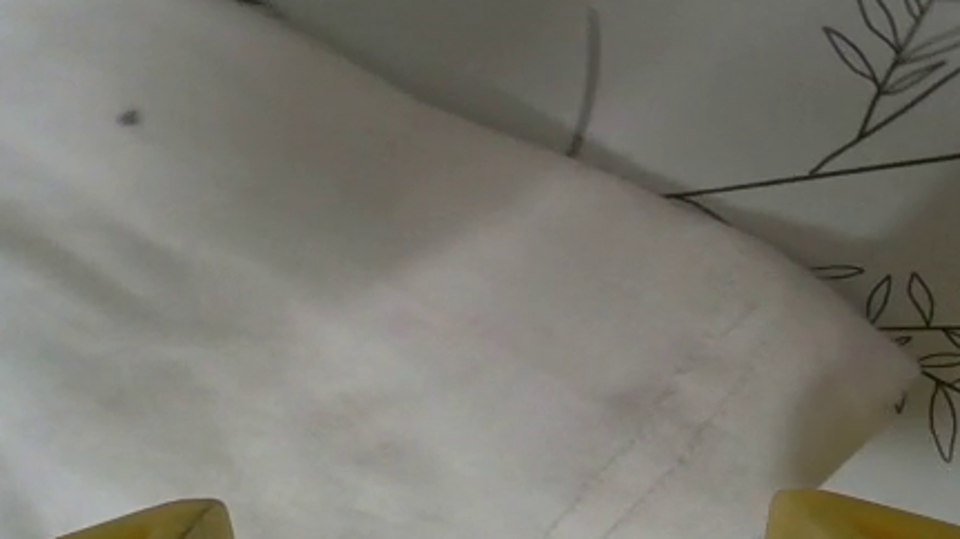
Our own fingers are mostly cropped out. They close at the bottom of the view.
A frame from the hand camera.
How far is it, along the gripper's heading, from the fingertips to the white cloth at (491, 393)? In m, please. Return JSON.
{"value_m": 0.024}
